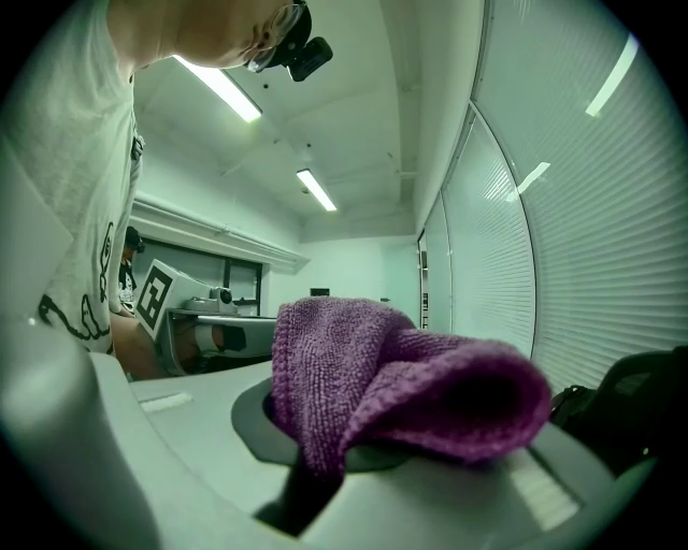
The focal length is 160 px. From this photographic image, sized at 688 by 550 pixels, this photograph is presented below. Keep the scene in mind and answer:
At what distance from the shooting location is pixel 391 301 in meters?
3.47

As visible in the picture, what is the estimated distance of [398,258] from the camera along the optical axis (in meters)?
3.54

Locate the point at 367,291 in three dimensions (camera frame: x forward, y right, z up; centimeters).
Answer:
(365.1, 58.6, -51.8)

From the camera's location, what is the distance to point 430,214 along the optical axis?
86.77 inches

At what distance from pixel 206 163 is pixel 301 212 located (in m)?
2.48

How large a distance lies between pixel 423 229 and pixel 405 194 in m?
1.16

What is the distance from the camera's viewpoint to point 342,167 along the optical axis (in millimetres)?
2643

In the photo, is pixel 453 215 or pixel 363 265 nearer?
pixel 453 215

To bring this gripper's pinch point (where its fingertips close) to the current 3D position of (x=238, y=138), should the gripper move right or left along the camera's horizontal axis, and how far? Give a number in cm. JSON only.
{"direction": "left", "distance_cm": 149.7}

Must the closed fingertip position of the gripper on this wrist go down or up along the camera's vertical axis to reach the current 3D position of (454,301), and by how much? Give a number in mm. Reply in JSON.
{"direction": "down", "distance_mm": 273}

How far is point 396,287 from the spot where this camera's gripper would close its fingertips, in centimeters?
360.4

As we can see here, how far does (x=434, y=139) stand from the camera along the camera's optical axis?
1.38 meters

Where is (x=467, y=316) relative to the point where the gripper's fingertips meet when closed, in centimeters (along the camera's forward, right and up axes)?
(101.3, 104.8, -34.0)

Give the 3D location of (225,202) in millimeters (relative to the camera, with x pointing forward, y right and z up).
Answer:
(2268, -1945, 1115)

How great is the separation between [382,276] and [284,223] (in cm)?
261.1

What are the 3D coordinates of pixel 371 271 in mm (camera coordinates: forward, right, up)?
(3682, 689, -52)

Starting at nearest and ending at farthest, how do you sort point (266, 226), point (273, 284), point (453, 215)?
point (453, 215) < point (266, 226) < point (273, 284)

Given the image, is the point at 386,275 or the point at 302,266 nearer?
the point at 386,275

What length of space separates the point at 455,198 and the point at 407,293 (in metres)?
2.46

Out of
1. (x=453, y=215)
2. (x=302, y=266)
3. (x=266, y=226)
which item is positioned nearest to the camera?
(x=453, y=215)

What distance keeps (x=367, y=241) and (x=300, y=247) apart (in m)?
1.79

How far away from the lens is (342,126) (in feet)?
5.96

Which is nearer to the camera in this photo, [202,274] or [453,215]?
[453,215]

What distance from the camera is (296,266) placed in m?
4.27

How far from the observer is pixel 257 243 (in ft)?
8.66

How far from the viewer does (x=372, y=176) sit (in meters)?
2.88

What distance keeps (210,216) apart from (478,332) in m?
3.46
